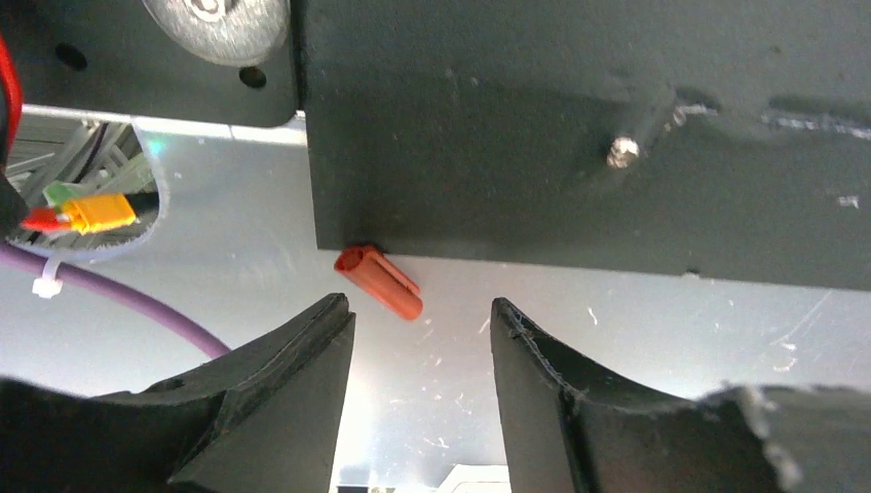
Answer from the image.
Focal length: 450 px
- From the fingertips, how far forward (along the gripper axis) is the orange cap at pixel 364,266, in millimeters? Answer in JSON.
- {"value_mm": 14}
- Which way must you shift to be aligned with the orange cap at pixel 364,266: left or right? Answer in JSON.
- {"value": "left"}
